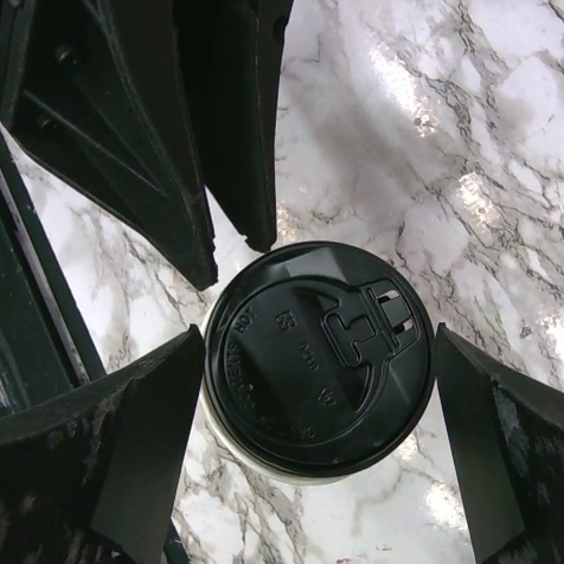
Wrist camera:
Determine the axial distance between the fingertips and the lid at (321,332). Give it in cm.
1.5 centimeters
